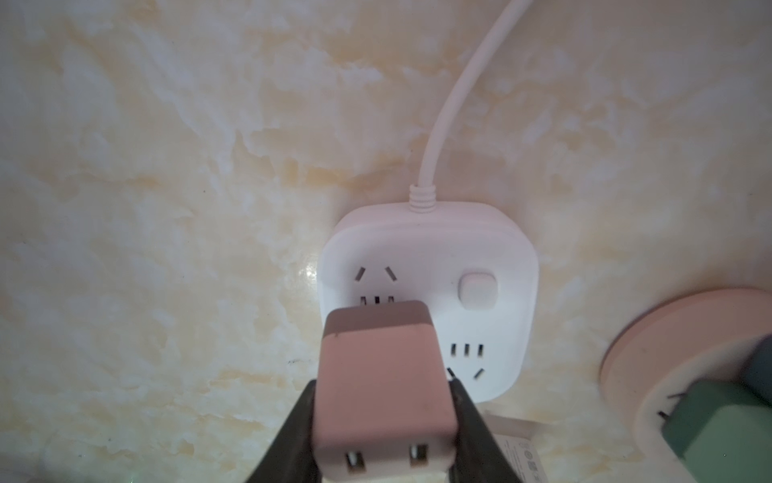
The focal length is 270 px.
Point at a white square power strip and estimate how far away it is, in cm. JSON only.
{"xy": [454, 257], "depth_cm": 11.3}
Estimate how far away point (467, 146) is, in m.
0.123
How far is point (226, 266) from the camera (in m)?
0.158
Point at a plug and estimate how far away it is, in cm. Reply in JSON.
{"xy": [384, 430], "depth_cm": 7.2}
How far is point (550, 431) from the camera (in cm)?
19.1
